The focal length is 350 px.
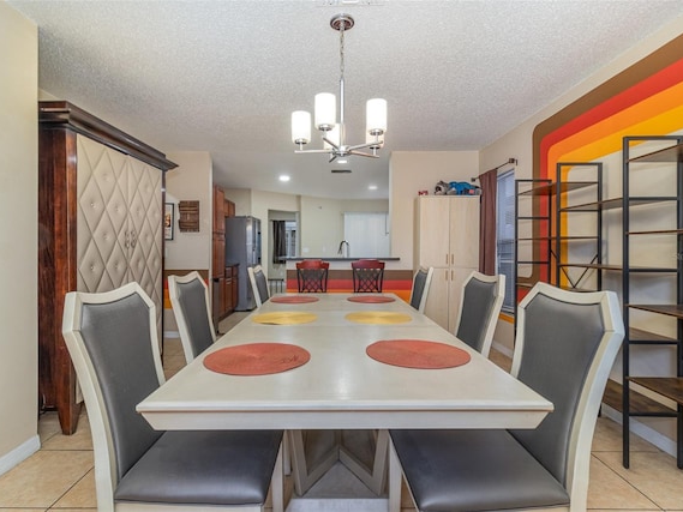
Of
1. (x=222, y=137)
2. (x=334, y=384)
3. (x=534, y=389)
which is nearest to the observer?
(x=334, y=384)

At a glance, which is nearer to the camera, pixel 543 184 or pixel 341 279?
pixel 543 184

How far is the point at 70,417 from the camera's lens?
2.13 metres

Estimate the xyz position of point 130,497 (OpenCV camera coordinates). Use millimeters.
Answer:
(-590, 672, 956)

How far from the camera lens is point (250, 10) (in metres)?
1.88

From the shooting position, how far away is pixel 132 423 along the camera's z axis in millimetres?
1076

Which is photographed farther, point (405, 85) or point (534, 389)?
point (405, 85)

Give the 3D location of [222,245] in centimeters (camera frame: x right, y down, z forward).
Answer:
(-193, -18, 560)

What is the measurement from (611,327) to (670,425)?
5.93ft

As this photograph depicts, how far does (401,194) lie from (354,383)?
155 inches

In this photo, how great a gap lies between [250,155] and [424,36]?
3.17m

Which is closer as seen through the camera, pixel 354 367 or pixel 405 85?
pixel 354 367

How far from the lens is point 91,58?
91.1 inches

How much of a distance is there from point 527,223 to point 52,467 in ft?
13.3

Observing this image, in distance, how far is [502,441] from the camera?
1.20 meters

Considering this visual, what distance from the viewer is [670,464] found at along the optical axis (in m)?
1.93

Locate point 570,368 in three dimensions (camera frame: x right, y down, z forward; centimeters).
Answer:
(66, 33, 103)

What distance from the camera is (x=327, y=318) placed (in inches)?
78.0

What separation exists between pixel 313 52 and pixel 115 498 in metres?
2.44

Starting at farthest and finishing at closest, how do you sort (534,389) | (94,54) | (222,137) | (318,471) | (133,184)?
(222,137) > (133,184) > (94,54) > (318,471) > (534,389)

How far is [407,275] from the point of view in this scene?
472 cm

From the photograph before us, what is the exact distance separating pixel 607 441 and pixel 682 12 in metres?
2.47

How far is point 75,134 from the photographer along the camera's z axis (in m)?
2.17
